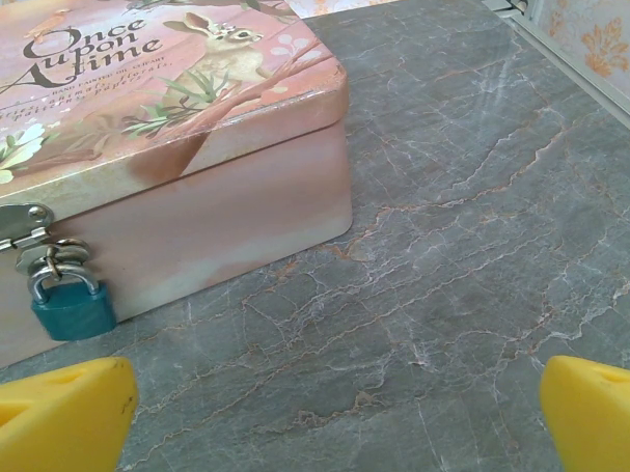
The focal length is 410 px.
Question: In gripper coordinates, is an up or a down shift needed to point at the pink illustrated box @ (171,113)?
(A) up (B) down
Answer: (A)

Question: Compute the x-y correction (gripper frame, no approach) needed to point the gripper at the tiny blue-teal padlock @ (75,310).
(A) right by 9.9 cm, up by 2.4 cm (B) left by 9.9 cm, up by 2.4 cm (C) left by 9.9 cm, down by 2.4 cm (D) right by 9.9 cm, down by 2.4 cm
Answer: (C)

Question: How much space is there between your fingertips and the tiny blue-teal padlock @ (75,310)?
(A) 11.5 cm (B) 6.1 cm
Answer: (A)

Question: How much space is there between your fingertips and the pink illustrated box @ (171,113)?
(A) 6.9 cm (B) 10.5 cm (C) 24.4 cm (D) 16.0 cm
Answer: (B)

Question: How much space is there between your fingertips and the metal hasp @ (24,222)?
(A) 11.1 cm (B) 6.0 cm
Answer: (A)

